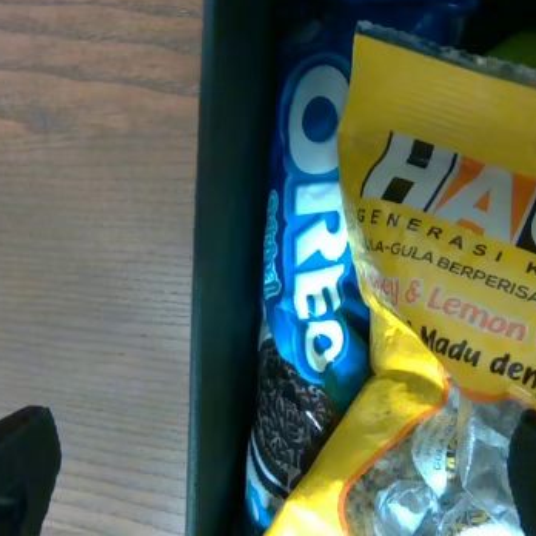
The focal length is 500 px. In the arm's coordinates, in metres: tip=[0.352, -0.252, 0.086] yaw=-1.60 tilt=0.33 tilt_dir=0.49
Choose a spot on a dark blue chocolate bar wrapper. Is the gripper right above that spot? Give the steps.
Dark blue chocolate bar wrapper: at (314, 371)
Where the gripper would land: (301, 357)
Error right in the picture ≈ 0.003 m
Error up in the picture ≈ -0.004 m
Picture right, in the arm's axes = (cos(yaw), sin(yaw)) = (cos(-1.60), sin(-1.60)) = (-0.029, -1.000)
Picture up, in the arm's axes = (-sin(yaw), cos(yaw)) = (1.000, -0.029)
Move = error right × picture right + error up × picture up = 0.003 × (-0.029, -1.000) + (-0.004) × (1.000, -0.029) = (-0.004, -0.003) m
New position = tip + move = (0.352, -0.252) + (-0.004, -0.003) = (0.348, -0.255) m
Length of the move = √((-0.004)² + (-0.003)²) = 0.005 m
Lined up (within 0.02 m)? 0.005 < 0.02, so yes
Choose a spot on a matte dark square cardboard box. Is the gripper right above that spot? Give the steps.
Matte dark square cardboard box: at (524, 5)
Where the gripper would land: (301, 357)
Error right in the picture ≈ 0.061 m
Error up in the picture ≈ 0.101 m
Picture right, in the arm's axes = (cos(yaw), sin(yaw)) = (cos(-1.60), sin(-1.60)) = (-0.029, -1.000)
Picture up, in the arm's axes = (-sin(yaw), cos(yaw)) = (1.000, -0.029)
Move = error right × picture right + error up × picture up = 0.061 × (-0.029, -1.000) + 0.101 × (1.000, -0.029) = (0.099, -0.064) m
New position = tip + move = (0.352, -0.252) + (0.099, -0.064) = (0.451, -0.316) m
Length of the move = √(0.099² + (-0.064)²) = 0.118 m
Lined up (within 0.02 m)? 0.118 ≥ 0.02, so no
